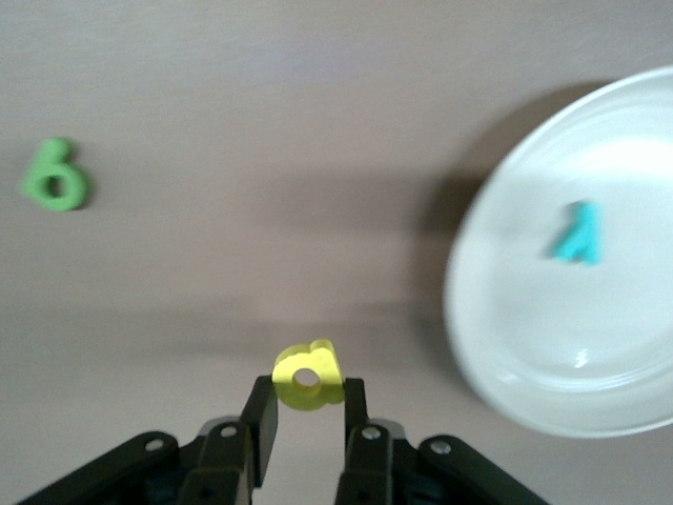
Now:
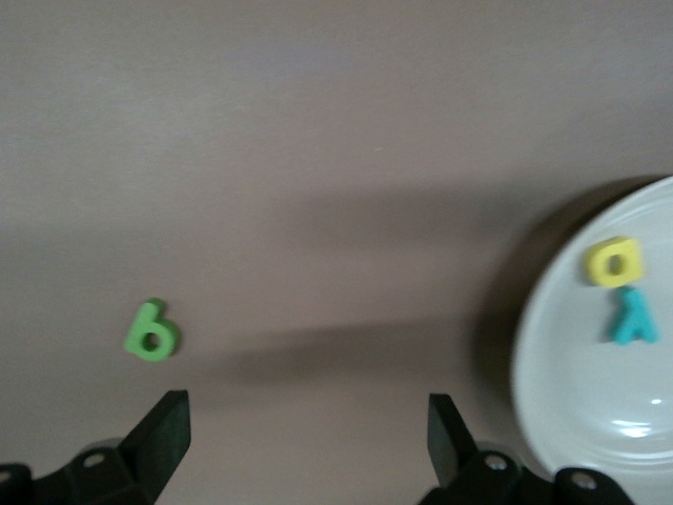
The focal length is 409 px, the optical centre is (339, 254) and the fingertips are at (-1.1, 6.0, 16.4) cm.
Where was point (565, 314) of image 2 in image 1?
[513, 223]
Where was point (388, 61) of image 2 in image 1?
out of view
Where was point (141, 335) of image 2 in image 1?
[43, 177]
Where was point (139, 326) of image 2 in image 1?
[41, 166]
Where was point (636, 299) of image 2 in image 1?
[588, 216]
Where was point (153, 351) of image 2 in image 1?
[55, 200]
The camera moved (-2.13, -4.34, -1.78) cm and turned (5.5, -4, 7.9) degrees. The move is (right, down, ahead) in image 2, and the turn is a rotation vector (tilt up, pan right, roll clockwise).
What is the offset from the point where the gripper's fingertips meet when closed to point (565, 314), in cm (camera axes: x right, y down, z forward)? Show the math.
In image 1: (513, 223)
Lens distortion: small
Corrected for the turn = (513, 223) rotated by (-5.5, 4, -7.9) degrees = (543, 236)
Shift in y = 236 - 314 = -78 px
Pixels from centre = 236 - 254 = -18 px
Depth = (focal length · move down - pixels from centre · move ahead) / shift = (409 · (-4.34) - (-18) · (-1.78)) / (-78) = (-1775.06 - 32.04) / (-78) = -1807.1 / (-78) = 23.2 cm
Right of the camera ≈ 13.0 cm
Down from the camera ≈ 3.4 cm
From the fingertips = (right, down, depth) - fingertips = (13.0, 3.4, 23.2) - (-1.1, 6.0, 16.4) = (14.1, -2.6, 6.8) cm
Between the fingers? no
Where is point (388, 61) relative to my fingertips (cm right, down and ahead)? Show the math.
In image 1: out of view, so can't triangulate
Estimated depth ≈ 19.9 cm
Right of the camera = (x - centre x) · depth / focal length = (388 - 339) · 19.9 / 409 = 2.4 cm
Down from the camera = (y - centre y) · depth / focal length = (61 - 254) · 19.9 / 409 = -9.4 cm
From the fingertips = (right, down, depth) - fingertips = (2.4, -9.4, 19.9) - (-1.1, 6.0, 16.4) = (3.5, -15.4, 3.5) cm
Between the fingers? no
